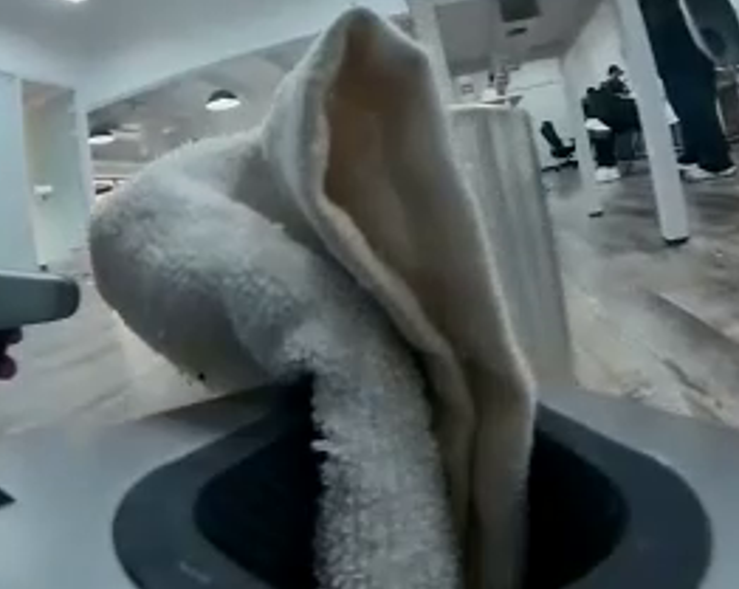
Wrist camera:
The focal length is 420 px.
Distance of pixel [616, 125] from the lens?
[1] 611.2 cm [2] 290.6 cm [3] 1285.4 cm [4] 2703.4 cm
[2]
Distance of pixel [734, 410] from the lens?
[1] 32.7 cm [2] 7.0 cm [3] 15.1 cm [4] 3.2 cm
[1]
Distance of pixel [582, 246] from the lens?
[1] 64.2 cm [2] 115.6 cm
[2]
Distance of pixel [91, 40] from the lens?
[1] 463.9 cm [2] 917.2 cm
[1]
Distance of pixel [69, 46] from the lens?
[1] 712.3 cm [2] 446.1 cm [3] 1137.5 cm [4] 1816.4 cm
[2]
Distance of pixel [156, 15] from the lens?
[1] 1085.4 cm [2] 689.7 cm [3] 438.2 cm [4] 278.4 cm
[3]
